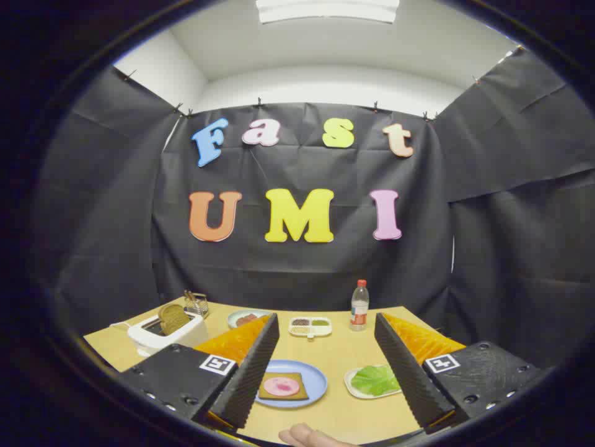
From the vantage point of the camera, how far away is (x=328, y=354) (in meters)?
0.47

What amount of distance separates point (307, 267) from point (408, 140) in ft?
3.57

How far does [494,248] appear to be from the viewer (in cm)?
57.1

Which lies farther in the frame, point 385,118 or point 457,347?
point 385,118

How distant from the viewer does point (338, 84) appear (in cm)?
110.4

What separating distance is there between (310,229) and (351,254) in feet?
0.87

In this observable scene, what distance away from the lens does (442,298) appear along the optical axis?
88.0 centimetres

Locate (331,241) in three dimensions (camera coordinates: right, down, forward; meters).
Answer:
(0.177, 0.105, 1.022)

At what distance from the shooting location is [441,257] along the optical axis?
903 mm

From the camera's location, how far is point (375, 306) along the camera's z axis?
0.96 m

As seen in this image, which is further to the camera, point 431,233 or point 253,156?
point 253,156

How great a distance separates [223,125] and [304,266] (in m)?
1.15

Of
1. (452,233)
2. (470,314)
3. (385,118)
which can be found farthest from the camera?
(385,118)

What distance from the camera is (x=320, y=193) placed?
105.4 cm

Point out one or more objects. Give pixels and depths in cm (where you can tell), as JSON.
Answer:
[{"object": "small plate", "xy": [243, 318], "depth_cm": 70.3}, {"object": "divided dish", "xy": [310, 326], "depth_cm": 64.9}, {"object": "desk", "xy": [333, 353], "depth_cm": 47.3}, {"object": "bottle", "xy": [359, 305], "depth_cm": 61.0}, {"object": "toasted slice", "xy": [173, 317]}, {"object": "small white tray", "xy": [354, 390]}]

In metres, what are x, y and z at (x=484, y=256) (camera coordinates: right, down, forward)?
(0.897, 0.185, 0.633)

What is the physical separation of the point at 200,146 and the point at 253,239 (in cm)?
79.2

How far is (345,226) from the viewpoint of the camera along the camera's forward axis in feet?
3.37
